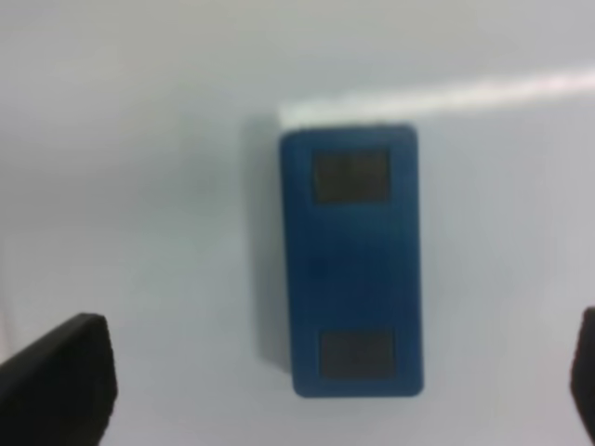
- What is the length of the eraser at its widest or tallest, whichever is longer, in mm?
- about 101 millimetres
